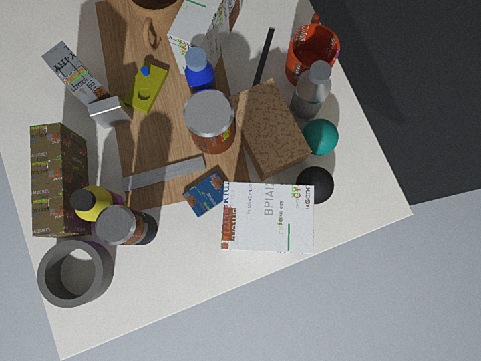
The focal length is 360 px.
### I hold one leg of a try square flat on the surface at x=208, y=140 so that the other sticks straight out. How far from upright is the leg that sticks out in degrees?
About 89 deg.

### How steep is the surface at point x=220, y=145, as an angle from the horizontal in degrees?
About 90 deg.

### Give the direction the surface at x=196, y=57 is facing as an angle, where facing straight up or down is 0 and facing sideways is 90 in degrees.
About 0 deg.

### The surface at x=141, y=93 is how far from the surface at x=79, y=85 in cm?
About 12.2 centimeters.

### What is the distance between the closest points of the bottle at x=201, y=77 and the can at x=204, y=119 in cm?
About 1.0 centimeters.

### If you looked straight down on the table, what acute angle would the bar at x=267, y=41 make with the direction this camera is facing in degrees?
About 17 deg.

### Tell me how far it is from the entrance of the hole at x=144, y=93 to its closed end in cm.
About 0.6 centimeters.

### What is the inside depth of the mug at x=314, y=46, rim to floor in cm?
About 7.2 centimeters.

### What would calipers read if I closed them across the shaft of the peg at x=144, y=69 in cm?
About 1.3 centimeters.

